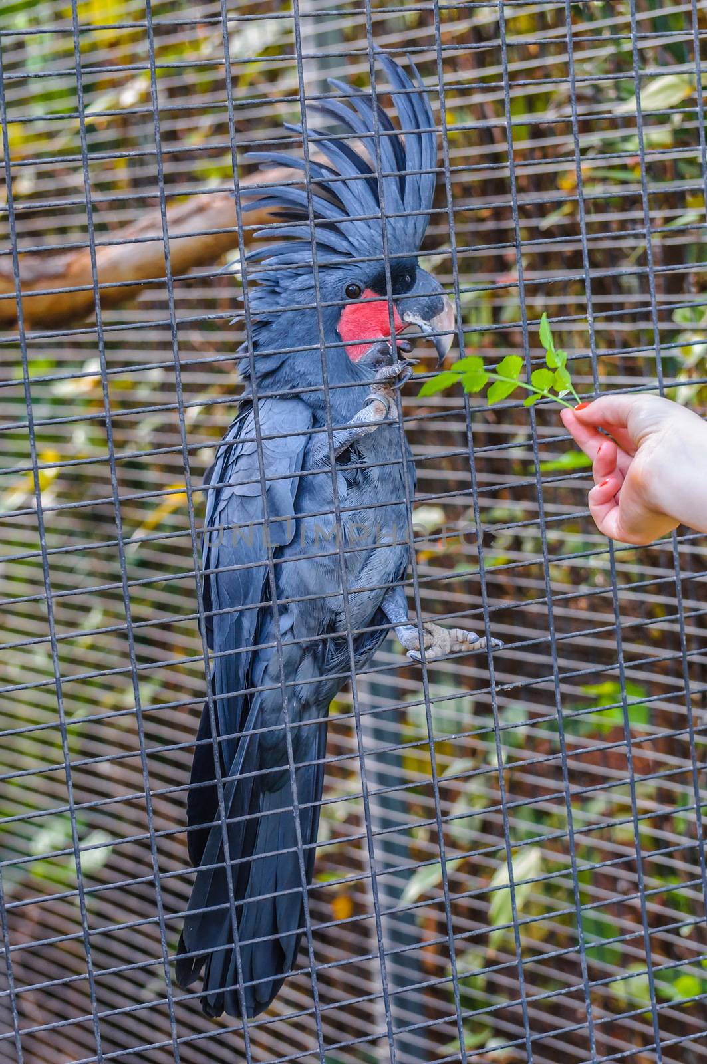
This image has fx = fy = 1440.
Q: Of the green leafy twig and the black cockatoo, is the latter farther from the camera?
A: yep
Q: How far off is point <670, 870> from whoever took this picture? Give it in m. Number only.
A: 1.344
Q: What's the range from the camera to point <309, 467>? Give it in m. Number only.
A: 1.037
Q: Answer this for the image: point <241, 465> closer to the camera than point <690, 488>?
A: nope
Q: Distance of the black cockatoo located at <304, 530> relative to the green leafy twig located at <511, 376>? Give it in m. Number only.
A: 0.260
